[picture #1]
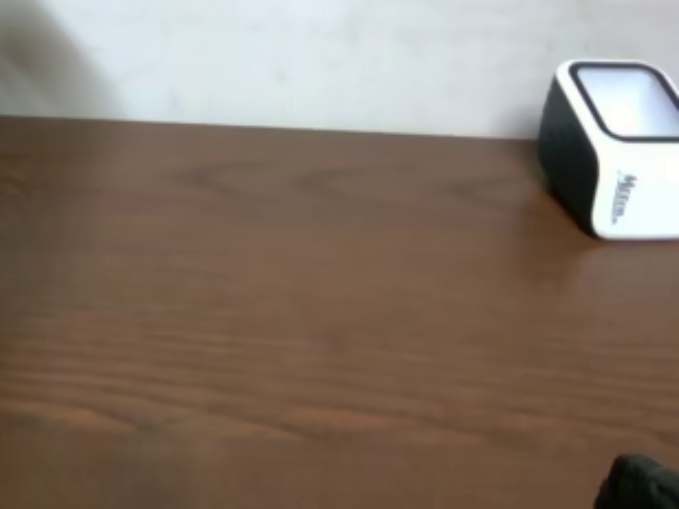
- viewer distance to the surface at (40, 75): 56 cm
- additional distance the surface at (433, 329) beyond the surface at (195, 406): 7 cm
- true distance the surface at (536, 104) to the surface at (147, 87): 33 cm
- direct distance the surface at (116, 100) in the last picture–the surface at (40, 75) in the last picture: 6 cm
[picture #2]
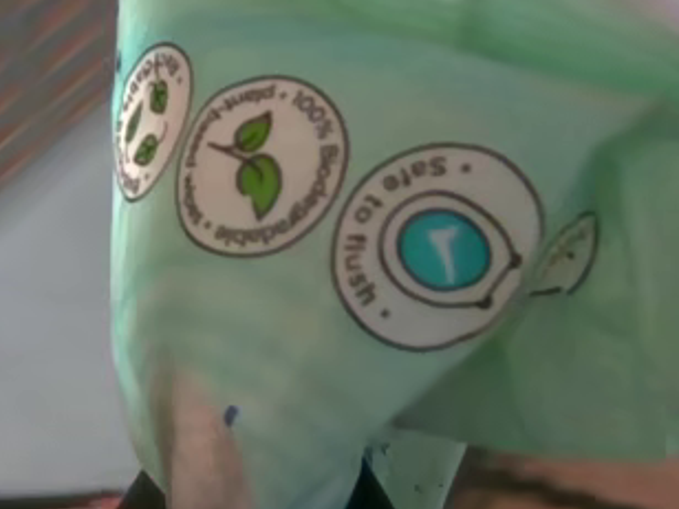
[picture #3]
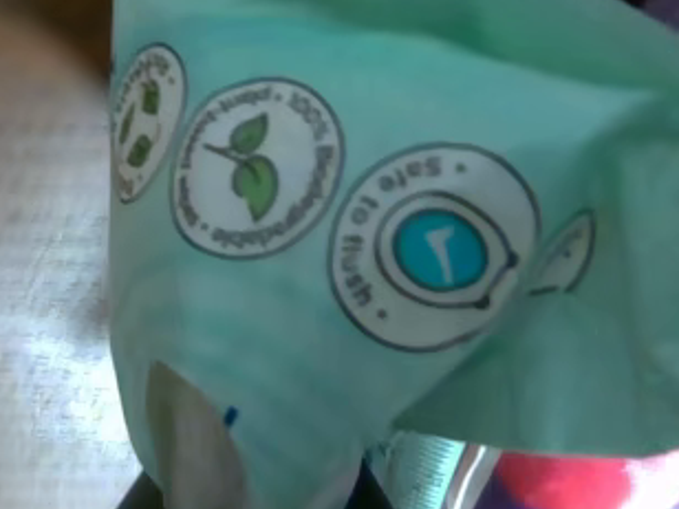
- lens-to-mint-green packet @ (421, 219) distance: 8 cm
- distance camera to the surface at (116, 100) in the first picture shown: 58 cm
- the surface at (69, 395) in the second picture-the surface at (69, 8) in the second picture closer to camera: the surface at (69, 8) in the second picture
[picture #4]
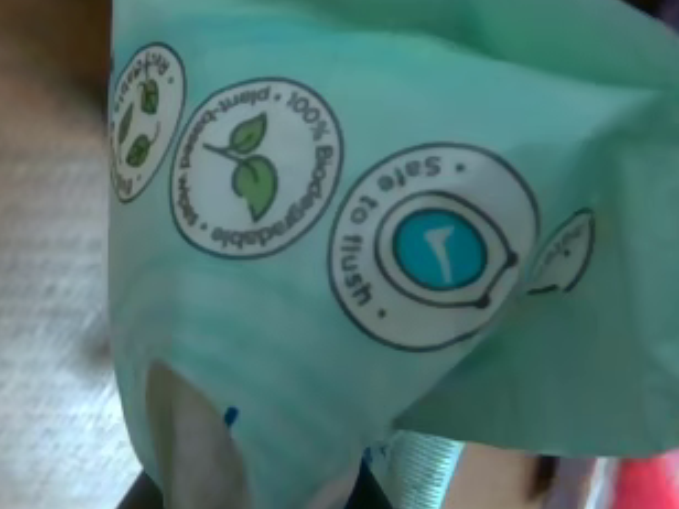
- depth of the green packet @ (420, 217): 8 cm
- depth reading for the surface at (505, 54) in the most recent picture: 9 cm
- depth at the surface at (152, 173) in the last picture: 8 cm
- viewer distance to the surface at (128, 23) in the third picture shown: 9 cm
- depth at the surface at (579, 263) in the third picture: 9 cm
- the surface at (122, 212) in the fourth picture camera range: 9 cm
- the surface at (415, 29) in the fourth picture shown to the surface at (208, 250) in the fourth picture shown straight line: 4 cm
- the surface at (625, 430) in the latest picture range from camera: 10 cm
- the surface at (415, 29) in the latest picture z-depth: 9 cm
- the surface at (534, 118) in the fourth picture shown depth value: 8 cm
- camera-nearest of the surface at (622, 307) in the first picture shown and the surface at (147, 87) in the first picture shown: the surface at (622, 307) in the first picture shown
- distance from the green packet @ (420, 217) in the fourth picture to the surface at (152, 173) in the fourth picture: 3 cm
